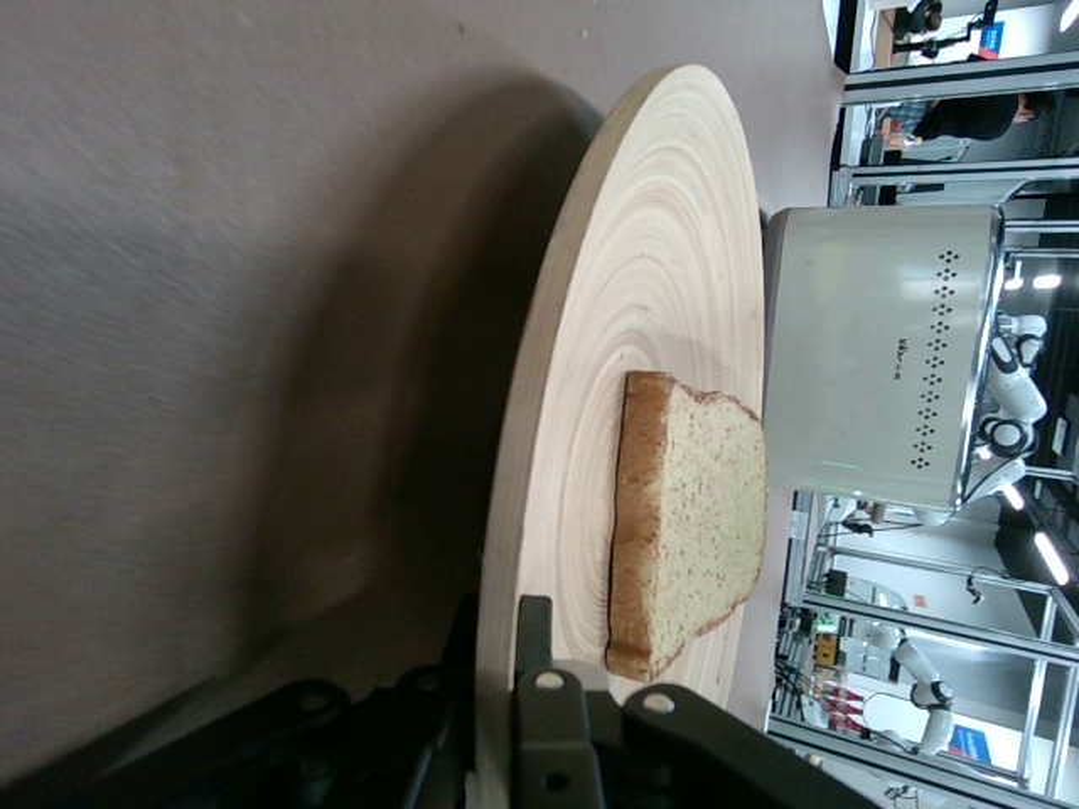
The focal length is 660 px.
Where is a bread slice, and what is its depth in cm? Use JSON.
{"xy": [692, 498], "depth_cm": 26.2}
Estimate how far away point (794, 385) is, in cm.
54.6
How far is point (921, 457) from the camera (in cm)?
50.3
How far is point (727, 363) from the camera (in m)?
0.341
